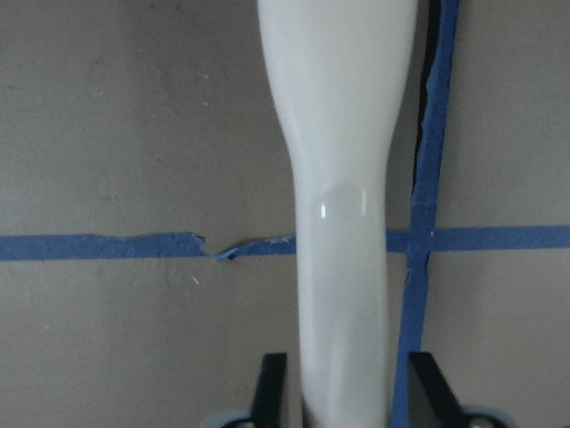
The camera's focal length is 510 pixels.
**I want to know how far the spot at (480,10) is from the camera. (in centimeters) Answer in JSON.**
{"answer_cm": 16.5}

**the spot at (45,89) further than 30 cm from cam
Answer in JSON.**
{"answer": false}

**So which is further, the spot at (24,409) or the spot at (50,190)? Answer in JSON.**
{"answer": "spot at (24,409)"}

**Quick check: how far is the spot at (480,10) from the spot at (201,233) (centimeters)? Answer in JSON.**
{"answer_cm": 12.5}

**distance camera the spot at (497,63)
(in centimeters) Answer in JSON.**
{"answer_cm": 17.1}

